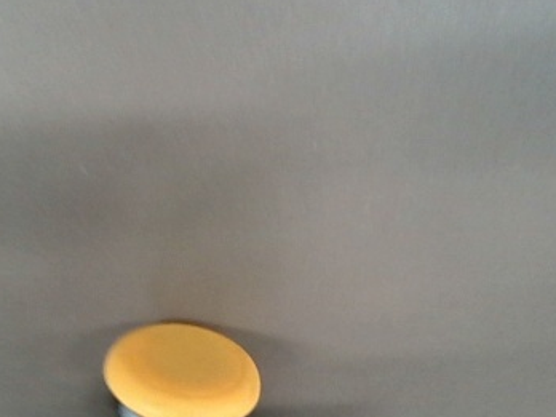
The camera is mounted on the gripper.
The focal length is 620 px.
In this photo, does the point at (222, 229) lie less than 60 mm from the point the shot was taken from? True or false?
False.
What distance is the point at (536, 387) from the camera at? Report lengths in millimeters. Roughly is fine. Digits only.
181
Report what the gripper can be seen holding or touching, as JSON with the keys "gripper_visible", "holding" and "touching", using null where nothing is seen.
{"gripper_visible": false, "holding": null, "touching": null}
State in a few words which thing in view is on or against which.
Orange-yellow round cap against a grey surface
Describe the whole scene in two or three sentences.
A plain, smooth grey surface with soft shadows fills nearly all of the view. Near the bottom left is a rounded orange-yellow cap, like a button or knob, with a bit of something bluish-grey showing beneath it. The image is slightly blurry, and no other separate objects are visible.
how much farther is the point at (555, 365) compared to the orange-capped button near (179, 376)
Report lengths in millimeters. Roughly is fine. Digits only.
35
